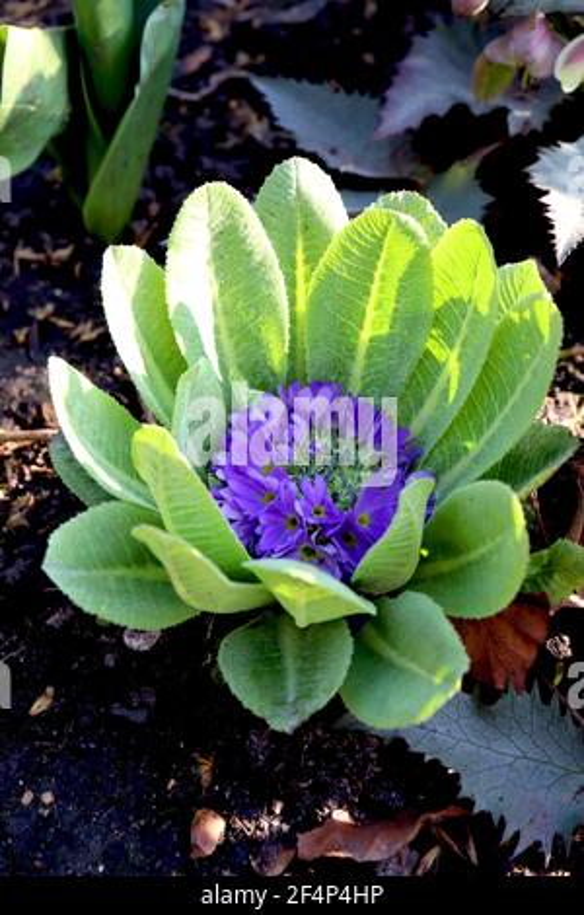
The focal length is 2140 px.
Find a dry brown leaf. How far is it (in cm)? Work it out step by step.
Pixel: (366, 836)
Edge pixels: (298, 851), (464, 812)
Apparent size = √((464 − 298)² + (851 − 812)²) = 171 px
Actual size ≈ 4.9 cm
Depth = focal length × actual size ÷ apparent size = 2140 × 4.9 ÷ 171 = 61.3 cm
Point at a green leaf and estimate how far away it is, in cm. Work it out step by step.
Pixel: (452, 331)
Edge pixels: (429, 466), (477, 224)
Apparent size = √((477 − 429)² + (466 − 224)²) = 247 px
Actual size ≈ 7.1 cm
Depth = focal length × actual size ÷ apparent size = 2140 × 7.1 ÷ 247 = 61.5 cm
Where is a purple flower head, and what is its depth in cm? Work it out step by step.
Pixel: (312, 475)
Edge pixels: (213, 485), (415, 462)
Apparent size = √((415 − 213)² + (485 − 462)²) = 203 px
Actual size ≈ 5.8 cm
Depth = focal length × actual size ÷ apparent size = 2140 × 5.8 ÷ 203 = 61.1 cm
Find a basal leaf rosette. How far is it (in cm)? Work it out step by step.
Pixel: (314, 442)
Edge pixels: (275, 727), (329, 182)
Apparent size = √((329 − 275)² + (727 − 182)²) = 548 px
Actual size ≈ 15.6 cm
Depth = focal length × actual size ÷ apparent size = 2140 × 15.6 ÷ 548 = 60.9 cm
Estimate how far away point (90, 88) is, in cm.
74.5
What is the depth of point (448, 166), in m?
0.787
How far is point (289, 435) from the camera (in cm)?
61.7
